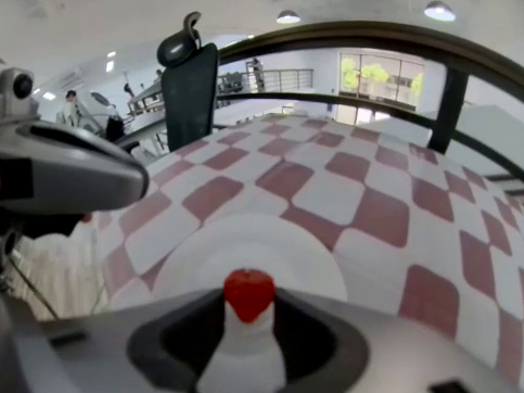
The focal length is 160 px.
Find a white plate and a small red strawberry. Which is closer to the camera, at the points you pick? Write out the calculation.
White plate: at (266, 240), depth ≈ 15.4 cm
Small red strawberry: at (250, 293), depth ≈ 8.1 cm
Compare the depths: 8.1 < 15.4
Closer to the camera: small red strawberry
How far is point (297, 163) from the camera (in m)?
0.257
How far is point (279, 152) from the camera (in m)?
0.293
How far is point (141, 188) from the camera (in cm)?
8.8
